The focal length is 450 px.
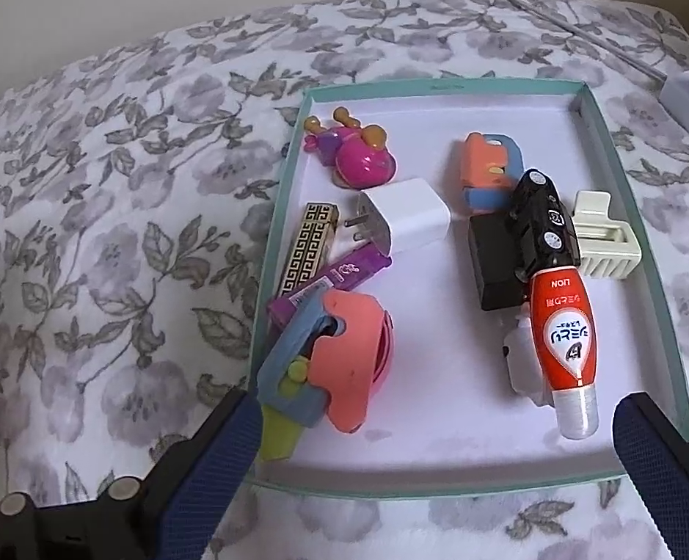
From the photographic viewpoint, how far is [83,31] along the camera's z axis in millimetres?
559

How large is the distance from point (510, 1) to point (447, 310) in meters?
0.41

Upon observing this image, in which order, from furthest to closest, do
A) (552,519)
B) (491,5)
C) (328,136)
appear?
(491,5), (328,136), (552,519)

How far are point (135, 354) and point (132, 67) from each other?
41.5 cm

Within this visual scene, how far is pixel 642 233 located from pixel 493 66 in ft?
0.75

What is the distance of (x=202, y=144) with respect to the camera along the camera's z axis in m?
0.39

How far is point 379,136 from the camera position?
0.29 m

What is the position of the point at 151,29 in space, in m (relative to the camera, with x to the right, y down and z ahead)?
(-0.307, -0.360, 0.557)

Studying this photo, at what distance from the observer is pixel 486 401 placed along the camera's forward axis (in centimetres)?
22.9

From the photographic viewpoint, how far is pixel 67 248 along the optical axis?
36.0cm

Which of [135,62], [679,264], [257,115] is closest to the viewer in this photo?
[679,264]

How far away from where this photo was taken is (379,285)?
27.7 centimetres

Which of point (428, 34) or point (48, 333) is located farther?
point (428, 34)

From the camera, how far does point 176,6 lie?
1.730 feet

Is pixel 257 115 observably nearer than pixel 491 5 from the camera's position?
Yes

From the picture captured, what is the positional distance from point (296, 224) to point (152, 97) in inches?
10.67

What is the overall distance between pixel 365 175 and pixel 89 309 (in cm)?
23.9

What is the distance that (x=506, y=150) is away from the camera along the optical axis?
279 millimetres

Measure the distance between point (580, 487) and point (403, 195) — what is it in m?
0.20

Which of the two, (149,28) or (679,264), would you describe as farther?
(149,28)

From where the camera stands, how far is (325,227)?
11.36 inches

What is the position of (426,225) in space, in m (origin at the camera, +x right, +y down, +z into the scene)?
(0.048, -0.032, 0.261)

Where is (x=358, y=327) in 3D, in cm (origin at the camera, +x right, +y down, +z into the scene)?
(0.7, 2.4, 22.6)
